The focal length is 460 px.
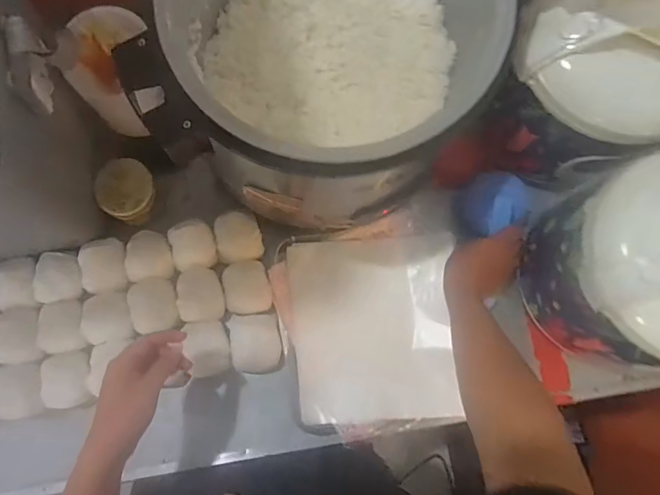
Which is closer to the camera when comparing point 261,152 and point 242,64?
point 261,152

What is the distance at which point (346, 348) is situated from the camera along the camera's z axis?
704 millimetres

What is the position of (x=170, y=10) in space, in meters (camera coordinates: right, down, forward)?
(-0.160, -0.237, 0.448)

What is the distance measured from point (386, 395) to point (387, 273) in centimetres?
18.2

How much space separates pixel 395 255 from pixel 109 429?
46.3 cm

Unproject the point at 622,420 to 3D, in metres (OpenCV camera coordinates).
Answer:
(0.780, 0.466, 1.316)

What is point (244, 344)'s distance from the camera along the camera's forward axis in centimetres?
67.2

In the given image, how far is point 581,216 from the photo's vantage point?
582 millimetres

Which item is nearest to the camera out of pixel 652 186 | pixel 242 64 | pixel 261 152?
pixel 261 152

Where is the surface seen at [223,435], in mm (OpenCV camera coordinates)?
(-159, 278, 663)

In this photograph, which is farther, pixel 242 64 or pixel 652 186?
pixel 242 64

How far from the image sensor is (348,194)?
0.61m

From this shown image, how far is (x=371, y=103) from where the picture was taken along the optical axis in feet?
2.05

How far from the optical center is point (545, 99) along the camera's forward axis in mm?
608

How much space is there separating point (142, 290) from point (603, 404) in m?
1.32

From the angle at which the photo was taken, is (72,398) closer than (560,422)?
No

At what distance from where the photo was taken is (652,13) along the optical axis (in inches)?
23.41

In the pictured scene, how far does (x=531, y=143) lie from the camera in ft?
2.21

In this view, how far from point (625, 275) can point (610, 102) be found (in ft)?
0.74

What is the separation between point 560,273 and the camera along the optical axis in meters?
0.62

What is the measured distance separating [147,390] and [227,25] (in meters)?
0.47

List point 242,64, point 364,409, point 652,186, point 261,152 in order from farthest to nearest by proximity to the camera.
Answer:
point 364,409 → point 242,64 → point 652,186 → point 261,152

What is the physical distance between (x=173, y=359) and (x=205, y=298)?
18.7 cm
